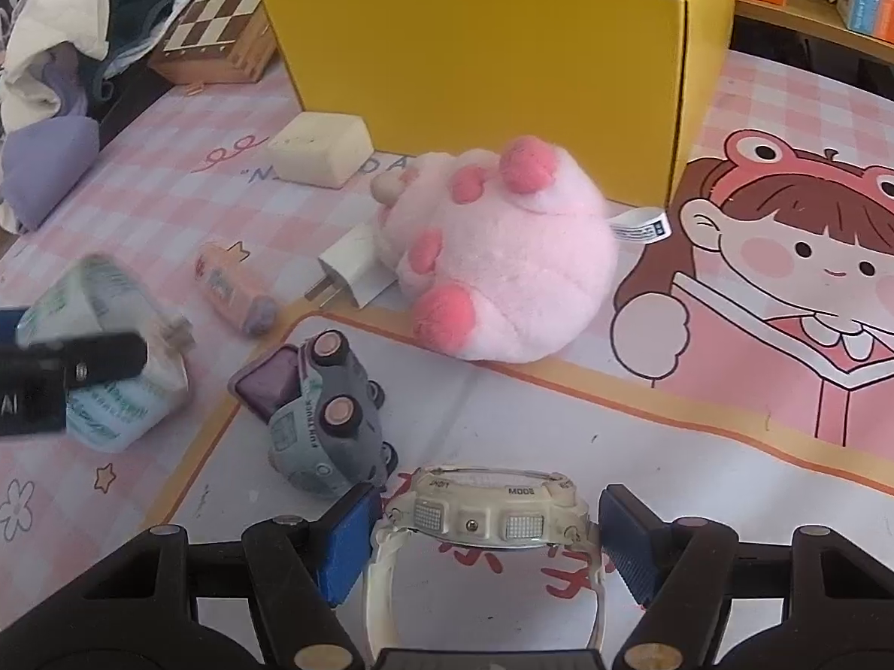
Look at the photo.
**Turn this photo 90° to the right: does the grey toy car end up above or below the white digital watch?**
above

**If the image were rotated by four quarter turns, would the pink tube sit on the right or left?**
left

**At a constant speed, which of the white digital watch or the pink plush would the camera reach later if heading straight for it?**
the pink plush

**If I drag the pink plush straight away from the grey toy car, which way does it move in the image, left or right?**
right

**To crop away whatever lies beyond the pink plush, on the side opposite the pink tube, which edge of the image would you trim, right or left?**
right

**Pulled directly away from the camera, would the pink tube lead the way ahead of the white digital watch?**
yes

